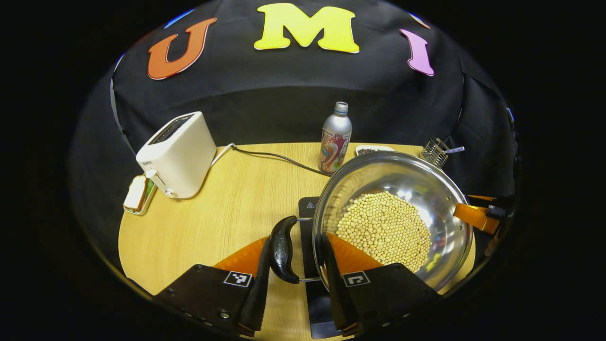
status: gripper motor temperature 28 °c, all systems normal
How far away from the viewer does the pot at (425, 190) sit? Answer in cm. About 20.8 cm
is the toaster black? no, it's white
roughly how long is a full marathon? a marathon is about 42.2 kilometers, or 26.2 miles.
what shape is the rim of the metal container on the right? it's round.
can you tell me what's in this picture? a gripper holds the handle of a metal pan full of small yellowish beads or beans over a wooden table, with a white toaster and a bottle nearby and big colorful letters on a black cloth behind.
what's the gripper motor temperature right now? 28 °c
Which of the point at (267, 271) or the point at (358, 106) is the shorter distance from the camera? The point at (267, 271)
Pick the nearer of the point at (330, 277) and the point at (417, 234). The point at (330, 277)
